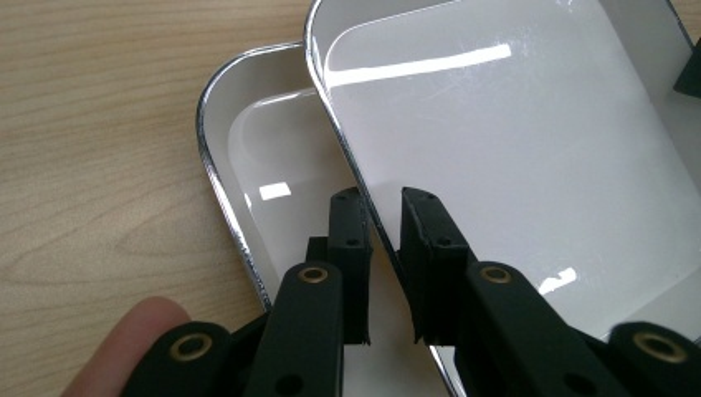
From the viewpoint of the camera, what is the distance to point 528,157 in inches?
5.39

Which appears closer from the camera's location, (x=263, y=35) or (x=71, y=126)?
(x=71, y=126)

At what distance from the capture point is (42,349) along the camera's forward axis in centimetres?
9.7

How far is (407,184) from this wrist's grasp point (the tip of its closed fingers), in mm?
17

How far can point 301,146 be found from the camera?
0.136 m

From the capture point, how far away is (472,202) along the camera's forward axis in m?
0.126

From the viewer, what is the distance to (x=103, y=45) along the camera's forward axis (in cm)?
13.0

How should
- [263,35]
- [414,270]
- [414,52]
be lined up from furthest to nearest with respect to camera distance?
[263,35] > [414,52] > [414,270]

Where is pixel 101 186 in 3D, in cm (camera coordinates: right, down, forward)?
(-8.0, -0.4, 11.5)

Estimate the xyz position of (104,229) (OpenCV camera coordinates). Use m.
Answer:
(-0.077, 0.009, 0.111)

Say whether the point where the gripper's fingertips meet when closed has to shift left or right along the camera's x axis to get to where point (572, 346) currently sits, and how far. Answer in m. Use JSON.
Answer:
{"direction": "right", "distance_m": 0.022}

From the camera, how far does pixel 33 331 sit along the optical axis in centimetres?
9.8

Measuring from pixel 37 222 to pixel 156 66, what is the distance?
66 millimetres

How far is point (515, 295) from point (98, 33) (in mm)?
159

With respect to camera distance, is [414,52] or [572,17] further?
[572,17]

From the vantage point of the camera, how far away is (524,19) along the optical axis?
0.149 m

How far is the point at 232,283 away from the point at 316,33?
0.084 meters

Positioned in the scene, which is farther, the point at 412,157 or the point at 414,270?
the point at 412,157

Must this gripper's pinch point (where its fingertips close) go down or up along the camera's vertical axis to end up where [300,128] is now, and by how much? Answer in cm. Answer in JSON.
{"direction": "up", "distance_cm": 3.5}

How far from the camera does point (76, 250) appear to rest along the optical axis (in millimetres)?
107

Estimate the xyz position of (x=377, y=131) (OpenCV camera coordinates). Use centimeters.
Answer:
(0.9, -2.3, 12.1)

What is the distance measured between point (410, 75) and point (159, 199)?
0.097 meters

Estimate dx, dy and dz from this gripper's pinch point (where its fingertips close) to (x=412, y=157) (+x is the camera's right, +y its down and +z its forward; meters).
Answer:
(0.012, -0.021, 0.009)

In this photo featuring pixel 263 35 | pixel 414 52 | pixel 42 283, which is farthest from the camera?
pixel 263 35

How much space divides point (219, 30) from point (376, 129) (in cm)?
8.1

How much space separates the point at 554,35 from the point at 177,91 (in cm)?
15.5

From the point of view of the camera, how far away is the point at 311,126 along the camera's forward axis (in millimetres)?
139
